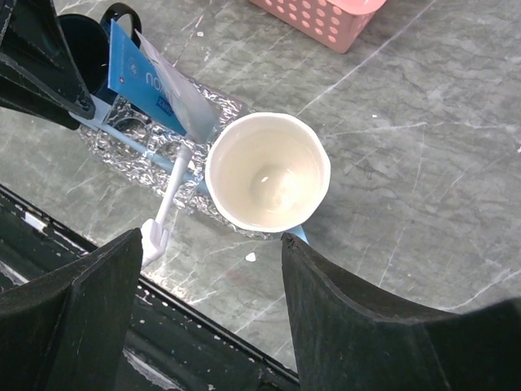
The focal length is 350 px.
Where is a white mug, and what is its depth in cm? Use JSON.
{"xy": [268, 173], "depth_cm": 30.5}
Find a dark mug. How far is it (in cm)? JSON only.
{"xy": [85, 32], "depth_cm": 32.7}
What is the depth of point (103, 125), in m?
0.29
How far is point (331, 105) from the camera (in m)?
0.35
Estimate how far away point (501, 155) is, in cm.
31.8
